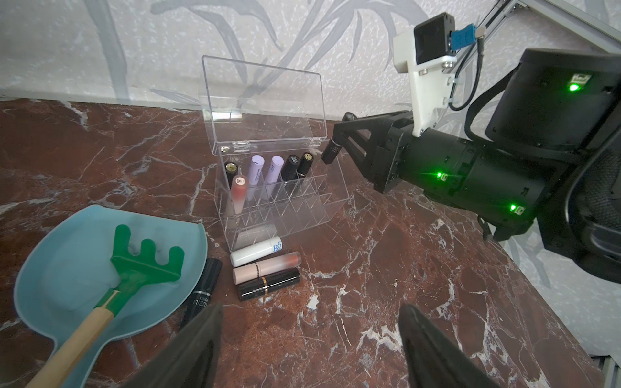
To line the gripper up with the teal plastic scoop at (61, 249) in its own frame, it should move 25.6 cm to the left and 6.2 cm down.
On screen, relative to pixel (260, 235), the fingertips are lower.
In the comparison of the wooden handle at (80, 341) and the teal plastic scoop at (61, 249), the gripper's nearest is the wooden handle.
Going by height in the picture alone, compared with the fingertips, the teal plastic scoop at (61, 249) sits higher.
